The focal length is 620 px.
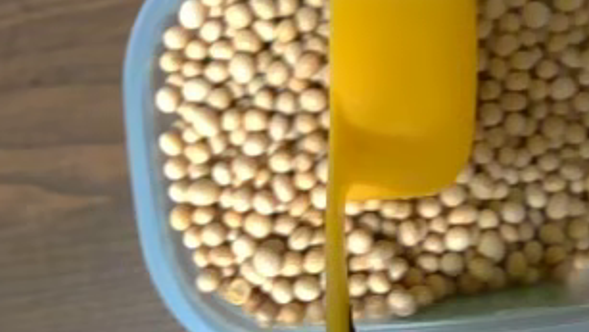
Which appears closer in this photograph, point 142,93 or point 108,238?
point 142,93

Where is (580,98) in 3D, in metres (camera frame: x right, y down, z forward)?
(0.080, -0.019, 0.170)

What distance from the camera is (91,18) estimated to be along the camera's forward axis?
0.260 metres

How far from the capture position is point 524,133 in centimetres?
17.2

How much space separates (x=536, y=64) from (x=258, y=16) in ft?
0.256

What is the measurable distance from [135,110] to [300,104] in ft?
0.145

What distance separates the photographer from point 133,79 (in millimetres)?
170

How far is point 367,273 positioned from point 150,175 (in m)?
0.064

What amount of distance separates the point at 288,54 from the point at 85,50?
4.92 inches

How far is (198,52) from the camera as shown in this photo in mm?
171

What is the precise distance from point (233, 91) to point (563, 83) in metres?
0.091

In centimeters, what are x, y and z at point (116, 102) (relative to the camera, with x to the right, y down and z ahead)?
(-7.1, -2.5, 25.6)

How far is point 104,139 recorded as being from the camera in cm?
25.7

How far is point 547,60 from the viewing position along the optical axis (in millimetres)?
171

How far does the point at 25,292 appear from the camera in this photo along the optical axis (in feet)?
0.866

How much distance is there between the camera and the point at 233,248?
166mm

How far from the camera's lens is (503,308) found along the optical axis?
15.5 centimetres

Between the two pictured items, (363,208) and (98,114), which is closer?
(363,208)

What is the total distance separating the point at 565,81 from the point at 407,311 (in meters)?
0.077

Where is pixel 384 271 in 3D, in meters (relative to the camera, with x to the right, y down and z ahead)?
(0.024, 0.028, 0.165)
